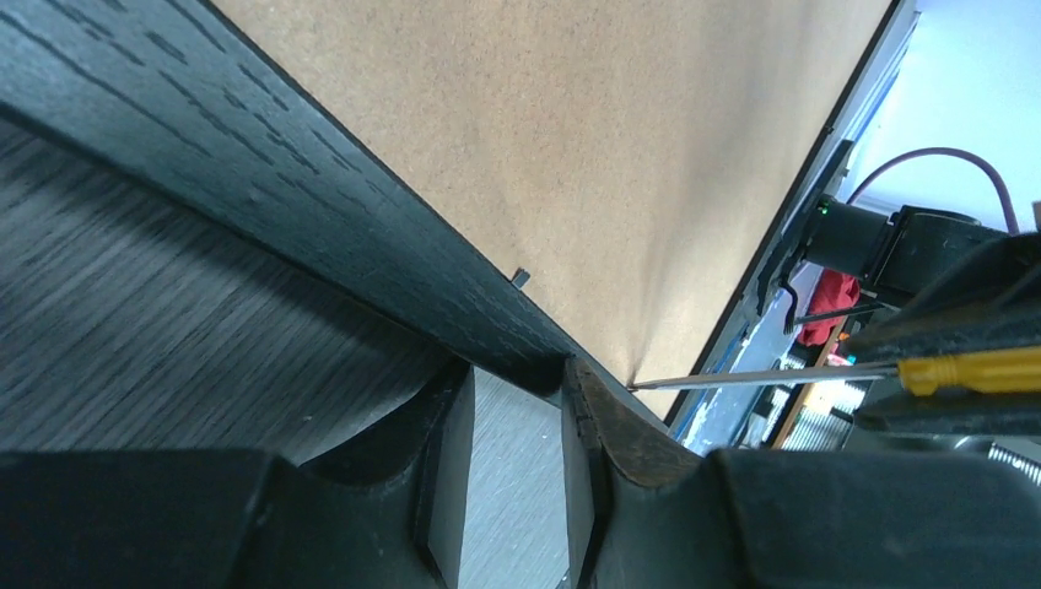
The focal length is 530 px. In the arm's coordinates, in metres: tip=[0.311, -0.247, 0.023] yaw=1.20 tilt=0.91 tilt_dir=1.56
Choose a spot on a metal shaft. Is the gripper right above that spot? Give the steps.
Metal shaft: at (877, 371)
Where the gripper would land: (511, 361)
Gap right in the picture ≈ 0.083 m
Gap up in the picture ≈ -0.014 m
Picture right, in the arm's axes = (cos(yaw), sin(yaw)) = (cos(1.20), sin(1.20)) = (0.362, 0.932)
Picture up, in the arm's axes = (-sin(yaw), cos(yaw)) = (-0.932, 0.362)
Move = gap right × picture right + gap up × picture up = 0.083 × (0.362, 0.932) + (-0.014) × (-0.932, 0.362) = (0.043, 0.072) m
Goal = tip + move = (0.311, -0.247) + (0.043, 0.072) = (0.354, -0.175) m
Length of the move = √(0.043² + 0.072²) = 0.084 m
Lined up (within 0.02 m)? 0.084 ≥ 0.02, so no
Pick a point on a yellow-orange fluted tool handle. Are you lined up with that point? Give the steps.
Yellow-orange fluted tool handle: at (1003, 371)
Where the gripper would land: (511, 361)
Gap right in the picture ≈ 0.090 m
Gap up in the picture ≈ -0.003 m
Picture right, in the arm's axes = (cos(yaw), sin(yaw)) = (cos(1.20), sin(1.20)) = (0.362, 0.932)
Picture up, in the arm's axes = (-sin(yaw), cos(yaw)) = (-0.932, 0.362)
Move = gap right × picture right + gap up × picture up = 0.090 × (0.362, 0.932) + (-0.003) × (-0.932, 0.362) = (0.035, 0.083) m
Goal = tip + move = (0.311, -0.247) + (0.035, 0.083) = (0.346, -0.164) m
Length of the move = √(0.035² + 0.083²) = 0.090 m
Lined up (within 0.02 m)? 0.090 ≥ 0.02, so no
